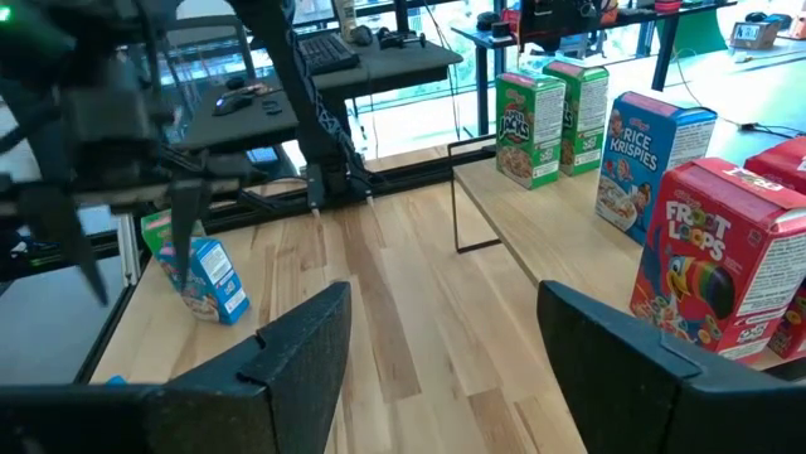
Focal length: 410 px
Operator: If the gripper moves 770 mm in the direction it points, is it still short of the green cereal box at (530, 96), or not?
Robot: No
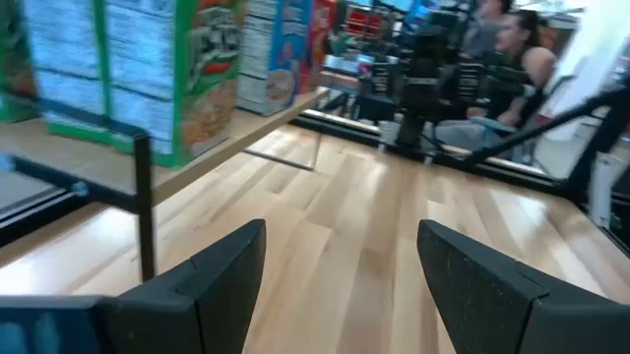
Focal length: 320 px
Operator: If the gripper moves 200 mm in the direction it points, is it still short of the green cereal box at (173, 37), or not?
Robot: No
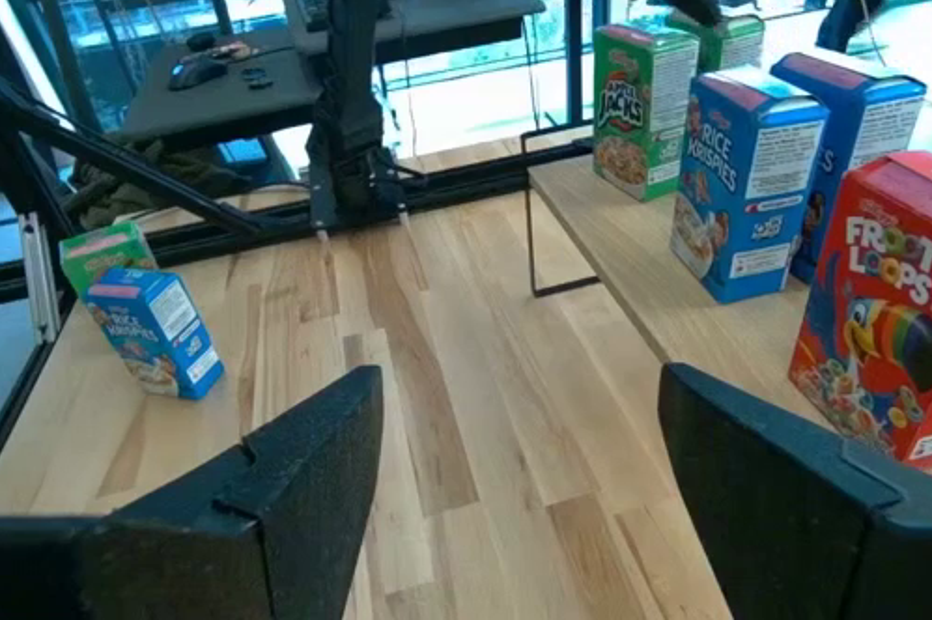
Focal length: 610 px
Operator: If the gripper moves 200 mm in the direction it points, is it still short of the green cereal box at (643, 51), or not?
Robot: Yes
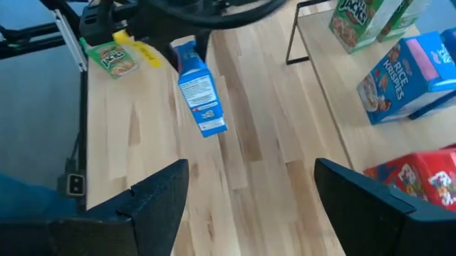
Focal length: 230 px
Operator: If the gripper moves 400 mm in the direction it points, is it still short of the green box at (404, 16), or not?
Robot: No
